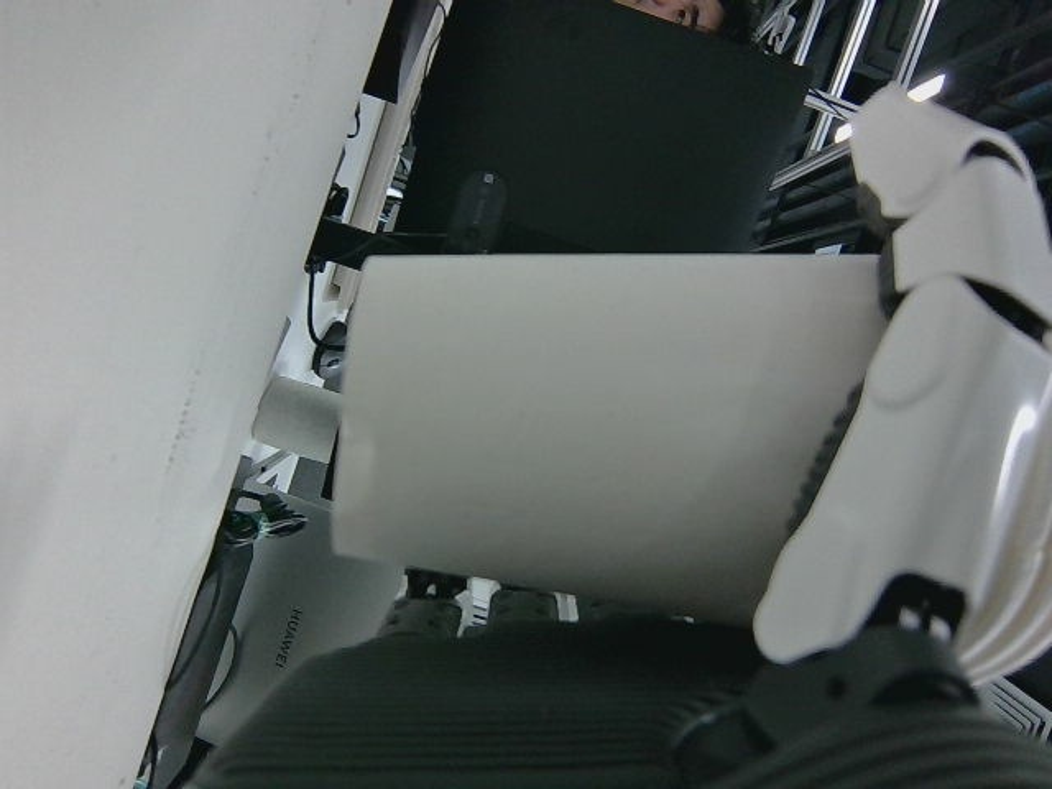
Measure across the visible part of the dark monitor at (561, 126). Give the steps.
Real size ≈ 32.1 cm
Endpoints: (422, 97), (772, 172)
Apparent size = √((772 − 422)² + (172 − 97)²) = 358 px
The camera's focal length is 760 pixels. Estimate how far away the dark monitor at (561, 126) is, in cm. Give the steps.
Distance = focal length × real size ÷ apparent size = 760 × 32.1 ÷ 358 = 68.1 cm
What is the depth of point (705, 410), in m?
0.110
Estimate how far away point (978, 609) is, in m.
0.074
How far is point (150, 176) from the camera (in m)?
0.269
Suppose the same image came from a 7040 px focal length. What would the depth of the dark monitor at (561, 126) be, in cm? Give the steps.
Distance = focal length × real size ÷ apparent size = 7040 × 32.1 ÷ 358 = 631.2 cm
